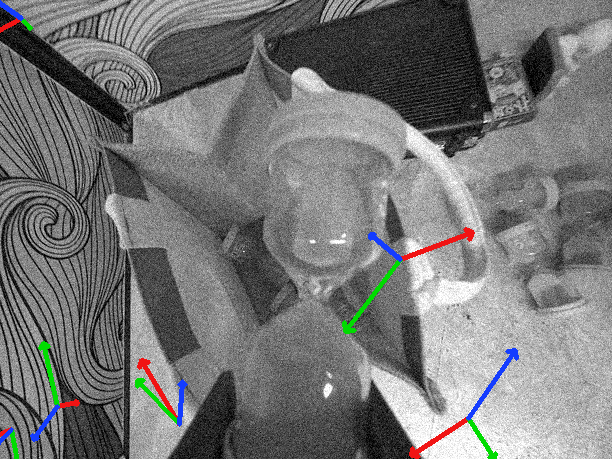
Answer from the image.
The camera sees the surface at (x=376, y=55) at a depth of 36.8 centimeters.
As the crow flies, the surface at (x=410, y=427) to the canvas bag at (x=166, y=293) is 33.0 centimeters.
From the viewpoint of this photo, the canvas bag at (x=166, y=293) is 17.1 centimeters away.
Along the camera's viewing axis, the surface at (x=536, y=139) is 36.8 centimeters out.
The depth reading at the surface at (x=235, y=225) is 34.0 centimeters.
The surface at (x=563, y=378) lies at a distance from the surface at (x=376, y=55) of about 43.4 centimeters.
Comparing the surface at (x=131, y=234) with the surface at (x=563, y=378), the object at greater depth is the surface at (x=563, y=378).
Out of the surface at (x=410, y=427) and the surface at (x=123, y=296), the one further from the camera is the surface at (x=123, y=296).
